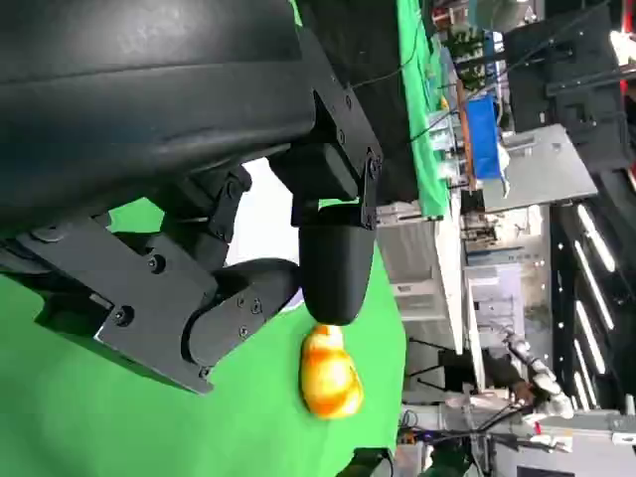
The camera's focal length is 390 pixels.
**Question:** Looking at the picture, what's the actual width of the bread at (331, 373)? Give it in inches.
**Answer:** 2.3 inches.

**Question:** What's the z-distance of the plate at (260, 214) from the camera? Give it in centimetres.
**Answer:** 35.8 centimetres.

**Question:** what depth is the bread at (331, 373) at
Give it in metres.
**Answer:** 0.385 metres.

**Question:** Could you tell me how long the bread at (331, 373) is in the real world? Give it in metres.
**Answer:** 0.090 metres.

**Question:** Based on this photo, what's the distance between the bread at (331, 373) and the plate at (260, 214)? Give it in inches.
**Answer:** 6.7 inches.

